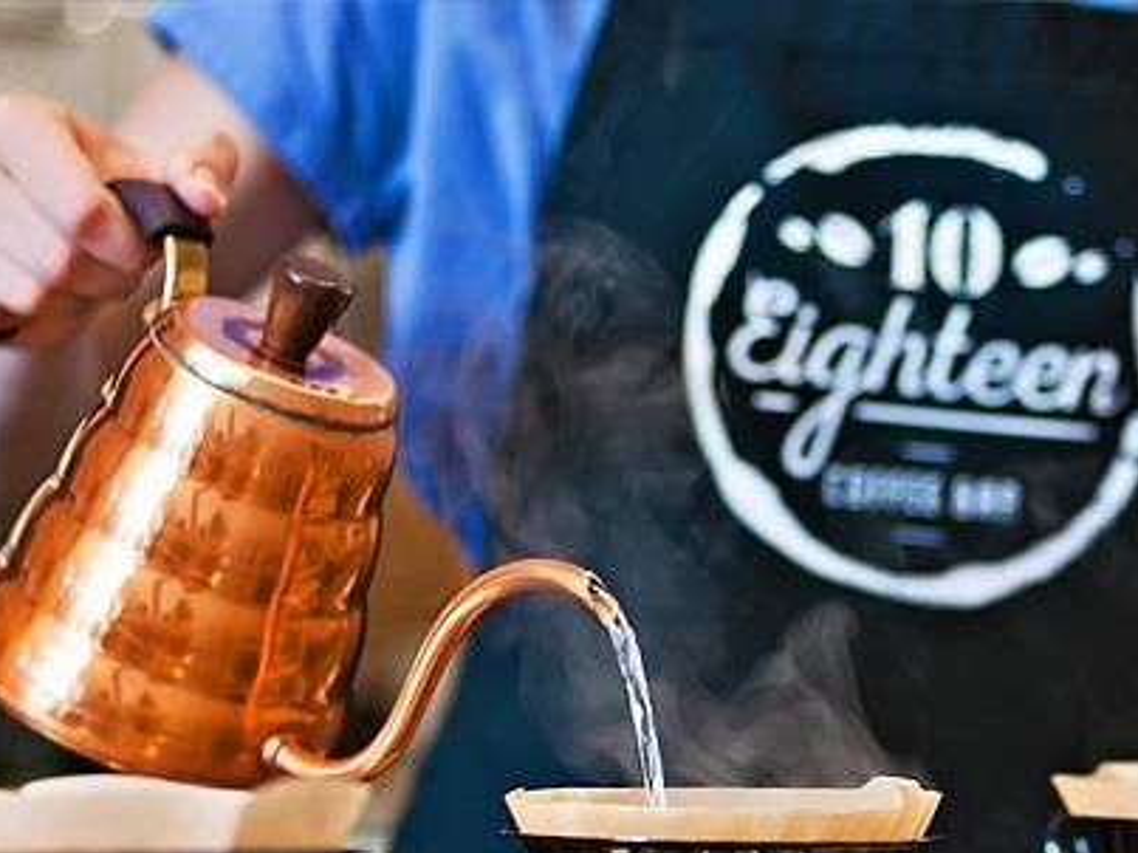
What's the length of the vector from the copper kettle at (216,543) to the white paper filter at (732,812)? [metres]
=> About 0.2 metres
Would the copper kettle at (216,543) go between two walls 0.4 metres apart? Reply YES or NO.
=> YES
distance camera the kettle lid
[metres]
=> About 1.2 metres
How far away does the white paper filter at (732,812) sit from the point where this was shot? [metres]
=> About 1.1 metres
